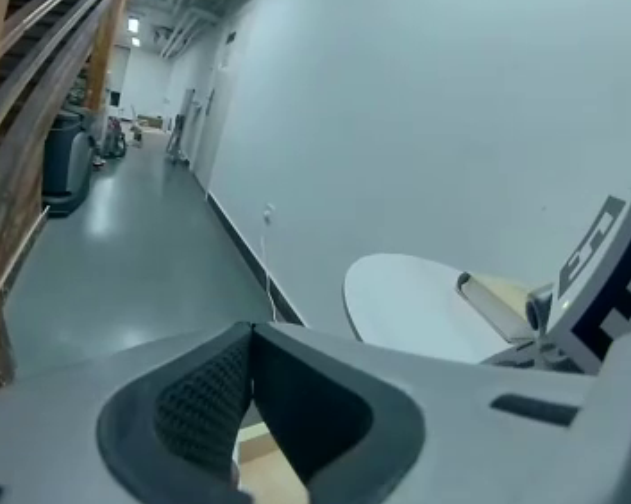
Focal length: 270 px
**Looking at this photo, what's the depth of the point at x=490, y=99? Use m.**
0.686 meters

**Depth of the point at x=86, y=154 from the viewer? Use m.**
1.316 meters

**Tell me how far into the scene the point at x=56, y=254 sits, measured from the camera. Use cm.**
101.7 centimeters

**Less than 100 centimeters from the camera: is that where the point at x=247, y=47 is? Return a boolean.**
false

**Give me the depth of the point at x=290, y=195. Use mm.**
1442 millimeters

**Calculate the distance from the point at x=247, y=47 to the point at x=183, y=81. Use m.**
1.840 meters

